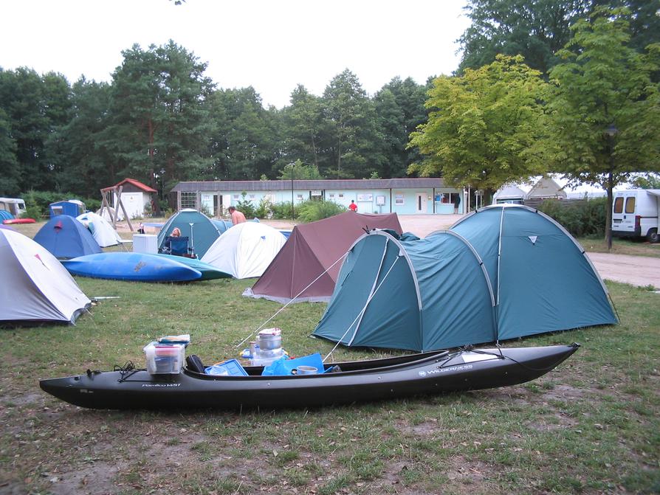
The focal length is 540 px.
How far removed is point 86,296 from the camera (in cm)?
930

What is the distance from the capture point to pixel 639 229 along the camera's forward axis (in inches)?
771

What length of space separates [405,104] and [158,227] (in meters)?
35.3

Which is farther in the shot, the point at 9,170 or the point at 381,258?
the point at 9,170

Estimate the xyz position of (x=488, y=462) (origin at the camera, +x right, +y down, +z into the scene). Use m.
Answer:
(1.13, 1.54, 3.84)

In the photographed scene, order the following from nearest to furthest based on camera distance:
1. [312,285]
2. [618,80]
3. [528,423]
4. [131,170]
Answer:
[528,423] → [312,285] → [618,80] → [131,170]

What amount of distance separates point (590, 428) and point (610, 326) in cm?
382

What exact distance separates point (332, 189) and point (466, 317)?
3617 centimetres

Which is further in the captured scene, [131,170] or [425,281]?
[131,170]

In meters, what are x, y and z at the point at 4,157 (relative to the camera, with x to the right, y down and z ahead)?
(-27.42, -7.60, 45.22)

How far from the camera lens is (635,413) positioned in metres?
4.71

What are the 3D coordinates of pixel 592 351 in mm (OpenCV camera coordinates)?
(3206, 1272, 6551)

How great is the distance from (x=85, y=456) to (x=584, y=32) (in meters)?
18.6

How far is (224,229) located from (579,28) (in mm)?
13497

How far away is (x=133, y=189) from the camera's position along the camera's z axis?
41656 millimetres

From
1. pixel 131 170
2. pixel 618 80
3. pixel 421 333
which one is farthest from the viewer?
pixel 131 170

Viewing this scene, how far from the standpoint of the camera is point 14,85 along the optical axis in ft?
160

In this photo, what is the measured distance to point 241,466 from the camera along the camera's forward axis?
12.7ft

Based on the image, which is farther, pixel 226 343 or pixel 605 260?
pixel 605 260

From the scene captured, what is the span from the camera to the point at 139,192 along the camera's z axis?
4100 cm

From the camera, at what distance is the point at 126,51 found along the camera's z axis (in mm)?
44000

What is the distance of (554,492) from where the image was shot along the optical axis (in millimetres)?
3426

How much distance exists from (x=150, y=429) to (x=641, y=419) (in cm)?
417
